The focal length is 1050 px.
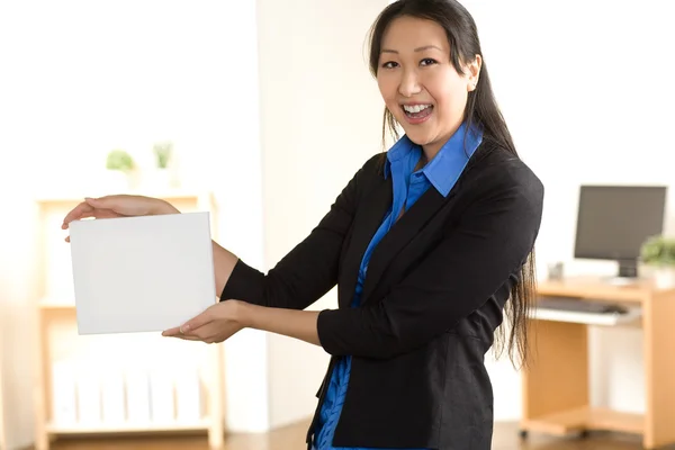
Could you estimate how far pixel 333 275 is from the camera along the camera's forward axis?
198 centimetres

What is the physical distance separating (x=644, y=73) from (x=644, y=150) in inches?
14.4

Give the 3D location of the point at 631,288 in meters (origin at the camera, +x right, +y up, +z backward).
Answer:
(1.28, -0.28, -4.59)

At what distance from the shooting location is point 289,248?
5.36 m

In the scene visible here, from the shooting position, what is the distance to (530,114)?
210 inches

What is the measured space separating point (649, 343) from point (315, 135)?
1.97 m

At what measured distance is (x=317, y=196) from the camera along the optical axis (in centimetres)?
547

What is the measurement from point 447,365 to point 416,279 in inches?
5.8

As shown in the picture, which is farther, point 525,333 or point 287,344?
point 287,344

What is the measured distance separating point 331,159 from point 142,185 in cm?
99

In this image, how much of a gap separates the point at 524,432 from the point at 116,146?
7.99 feet

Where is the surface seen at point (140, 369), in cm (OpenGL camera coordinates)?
(-98, -72, -521)

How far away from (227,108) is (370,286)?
11.6 feet

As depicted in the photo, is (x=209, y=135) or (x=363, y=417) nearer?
(x=363, y=417)

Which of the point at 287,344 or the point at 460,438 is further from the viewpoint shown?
the point at 287,344

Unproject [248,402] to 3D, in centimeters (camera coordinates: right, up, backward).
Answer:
(-45, -89, -526)

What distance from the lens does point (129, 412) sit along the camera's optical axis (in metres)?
5.06

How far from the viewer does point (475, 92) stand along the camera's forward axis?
184 cm

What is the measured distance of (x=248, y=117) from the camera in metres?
5.14

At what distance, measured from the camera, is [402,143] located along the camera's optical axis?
1.87 metres

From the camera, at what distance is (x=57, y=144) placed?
17.1 ft
